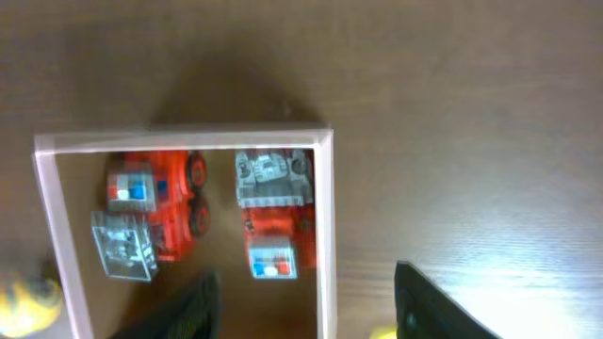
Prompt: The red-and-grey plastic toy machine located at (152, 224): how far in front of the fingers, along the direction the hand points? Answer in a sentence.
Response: The axial distance from the jaws to the red-and-grey plastic toy machine located at (152, 224) is 12.0 centimetres.

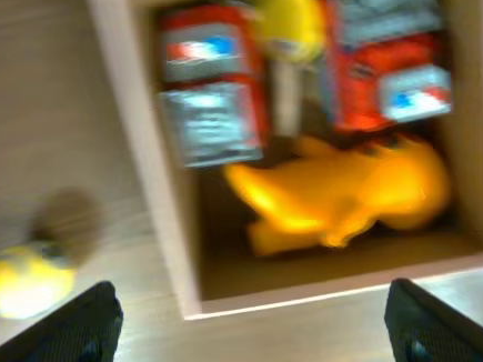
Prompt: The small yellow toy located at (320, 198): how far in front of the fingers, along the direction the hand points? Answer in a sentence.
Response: The axial distance from the jaws to the small yellow toy located at (320, 198) is 13.3 centimetres.

